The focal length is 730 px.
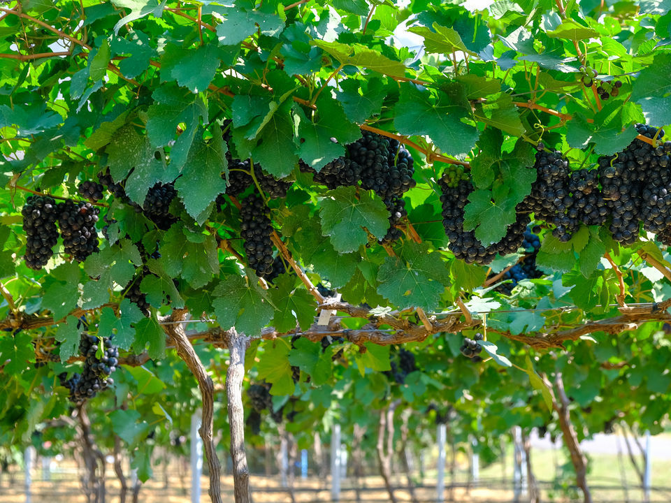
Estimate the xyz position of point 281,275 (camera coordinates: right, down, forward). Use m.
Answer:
(-0.17, 0.08, 2.28)

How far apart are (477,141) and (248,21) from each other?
600 mm

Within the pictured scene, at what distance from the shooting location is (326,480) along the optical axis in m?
19.4

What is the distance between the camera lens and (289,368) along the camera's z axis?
11.5 ft

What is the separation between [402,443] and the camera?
14.4 meters

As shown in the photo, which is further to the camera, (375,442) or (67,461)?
(67,461)

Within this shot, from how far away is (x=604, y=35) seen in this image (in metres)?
1.66

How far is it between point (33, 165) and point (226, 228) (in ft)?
2.10

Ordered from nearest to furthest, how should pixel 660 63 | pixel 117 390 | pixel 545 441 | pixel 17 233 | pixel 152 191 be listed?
pixel 660 63
pixel 152 191
pixel 17 233
pixel 117 390
pixel 545 441

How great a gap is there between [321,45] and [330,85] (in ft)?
1.02

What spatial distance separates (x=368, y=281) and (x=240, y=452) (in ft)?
2.83

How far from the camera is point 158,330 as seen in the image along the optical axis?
2285 millimetres

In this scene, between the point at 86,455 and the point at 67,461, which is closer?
the point at 86,455

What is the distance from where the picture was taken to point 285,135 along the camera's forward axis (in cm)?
162

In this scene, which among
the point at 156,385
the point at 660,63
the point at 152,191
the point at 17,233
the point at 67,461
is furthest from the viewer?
the point at 67,461

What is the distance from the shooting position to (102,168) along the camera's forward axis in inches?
69.6

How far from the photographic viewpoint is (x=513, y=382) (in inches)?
268

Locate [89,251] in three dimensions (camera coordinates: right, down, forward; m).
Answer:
(-0.74, 0.00, 2.20)

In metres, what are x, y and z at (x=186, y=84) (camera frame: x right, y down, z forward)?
(-0.29, -0.32, 1.41)

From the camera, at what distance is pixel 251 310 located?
211 cm

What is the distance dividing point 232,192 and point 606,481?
76.3 ft

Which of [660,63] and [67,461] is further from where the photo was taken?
[67,461]

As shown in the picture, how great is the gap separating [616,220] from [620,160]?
140 millimetres
